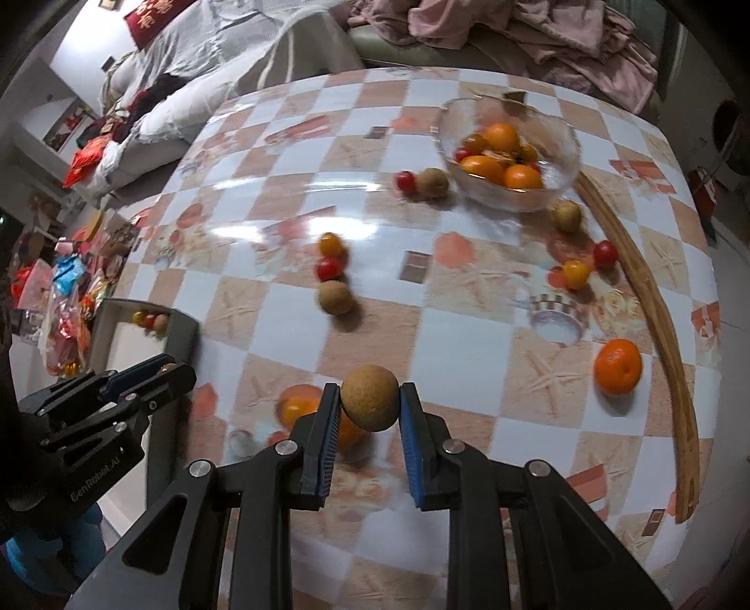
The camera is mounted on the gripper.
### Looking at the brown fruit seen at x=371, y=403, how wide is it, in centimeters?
2.3 cm.

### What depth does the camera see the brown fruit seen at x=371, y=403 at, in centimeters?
10.8 cm.

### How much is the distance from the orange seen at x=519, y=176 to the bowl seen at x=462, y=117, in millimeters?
86 mm.

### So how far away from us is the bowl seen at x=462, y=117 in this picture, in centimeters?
20.5 cm.

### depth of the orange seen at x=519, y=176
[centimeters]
17.7 cm.

